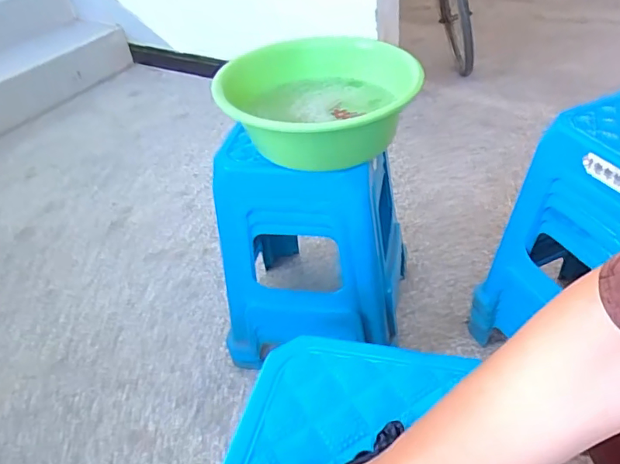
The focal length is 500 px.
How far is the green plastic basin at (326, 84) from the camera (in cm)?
84.3
